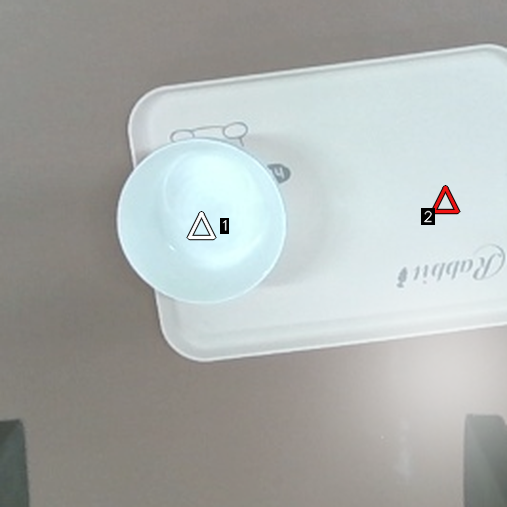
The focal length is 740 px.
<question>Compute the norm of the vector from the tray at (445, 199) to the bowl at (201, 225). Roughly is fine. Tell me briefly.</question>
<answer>Just about 19 centimeters.</answer>
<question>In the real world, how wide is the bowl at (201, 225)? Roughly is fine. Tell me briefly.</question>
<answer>Somewhere near 12 centimeters.</answer>
